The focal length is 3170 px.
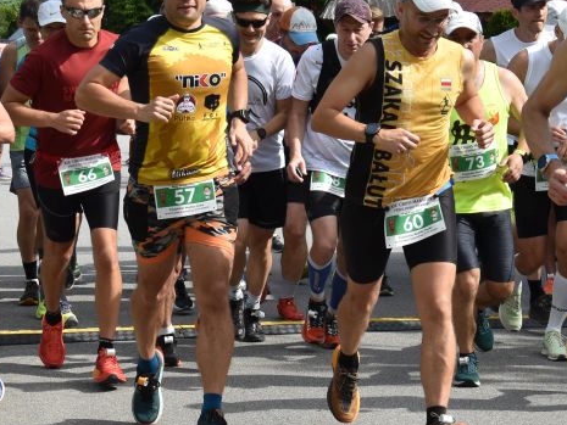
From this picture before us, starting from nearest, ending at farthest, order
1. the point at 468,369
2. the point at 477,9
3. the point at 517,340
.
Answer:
the point at 468,369 → the point at 517,340 → the point at 477,9

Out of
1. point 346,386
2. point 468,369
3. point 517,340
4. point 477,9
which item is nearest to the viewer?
point 346,386

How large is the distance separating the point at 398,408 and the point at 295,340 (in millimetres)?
4390

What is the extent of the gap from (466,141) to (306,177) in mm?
2812

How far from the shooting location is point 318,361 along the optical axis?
18428 mm

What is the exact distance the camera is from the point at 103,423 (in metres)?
15.0

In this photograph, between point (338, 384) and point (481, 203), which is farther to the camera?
point (481, 203)

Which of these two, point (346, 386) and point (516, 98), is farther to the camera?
point (516, 98)

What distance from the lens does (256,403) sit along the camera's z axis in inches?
628

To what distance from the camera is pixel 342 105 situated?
1314cm

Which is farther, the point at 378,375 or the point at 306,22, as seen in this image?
the point at 306,22

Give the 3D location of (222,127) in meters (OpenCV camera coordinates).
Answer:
(-0.28, -0.39, 14.46)

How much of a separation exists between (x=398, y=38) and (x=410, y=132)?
431mm

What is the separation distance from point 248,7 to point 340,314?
5964 millimetres

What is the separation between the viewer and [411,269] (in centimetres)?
1315

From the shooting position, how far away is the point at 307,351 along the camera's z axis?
62.7 ft

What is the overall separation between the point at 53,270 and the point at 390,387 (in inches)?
93.3

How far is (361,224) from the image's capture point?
13406mm

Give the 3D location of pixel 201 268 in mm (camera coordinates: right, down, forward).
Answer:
(-357, 246, 13900)

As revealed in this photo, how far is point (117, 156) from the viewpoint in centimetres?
1746

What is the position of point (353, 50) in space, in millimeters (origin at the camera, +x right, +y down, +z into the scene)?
(424, -991, 19332)

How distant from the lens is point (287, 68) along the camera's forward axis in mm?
20695

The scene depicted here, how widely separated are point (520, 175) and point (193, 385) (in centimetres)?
309
